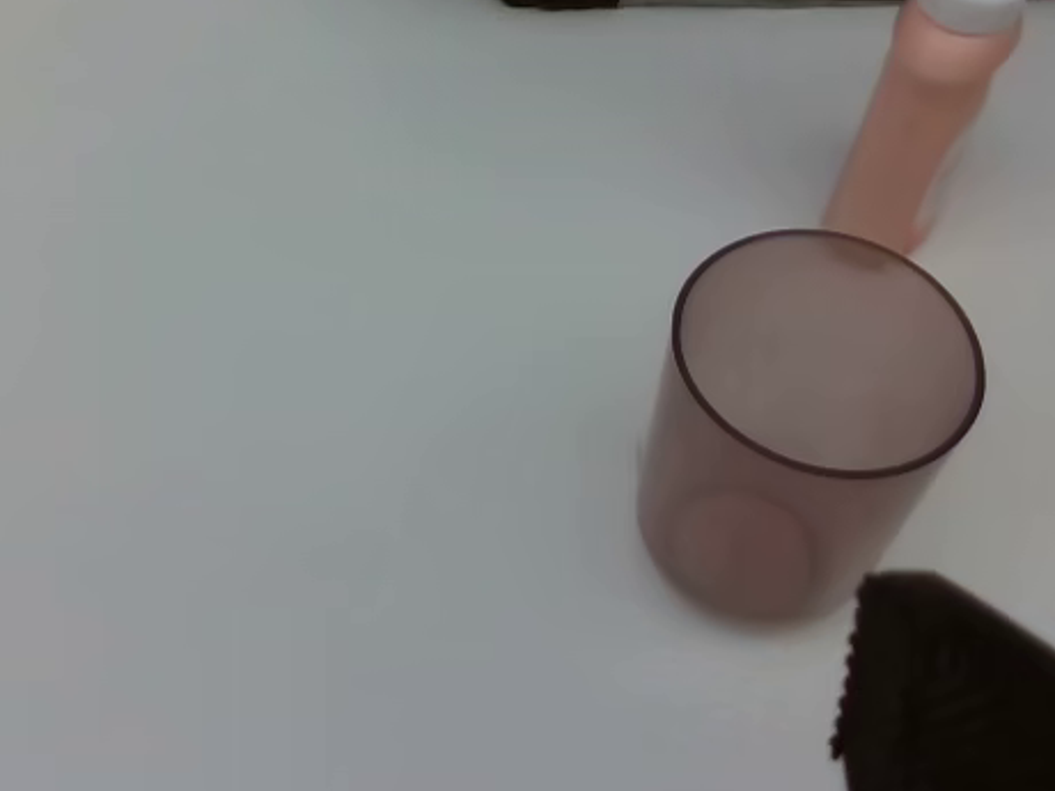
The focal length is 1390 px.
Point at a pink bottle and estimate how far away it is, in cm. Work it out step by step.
Location: (923, 106)
Opposite edges: (882, 68), (977, 114)
Size in the image = √((977 − 882)² + (114 − 68)²) = 106 px
Physical size ≈ 3.0 cm
Distance from the camera = focal length × physical size ÷ size in the image = 1390 × 3.0 ÷ 106 = 39.3 cm
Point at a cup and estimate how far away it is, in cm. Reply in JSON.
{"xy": [808, 418], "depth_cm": 38.8}
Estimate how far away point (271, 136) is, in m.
0.51
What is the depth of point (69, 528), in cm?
40.8
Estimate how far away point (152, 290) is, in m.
0.47
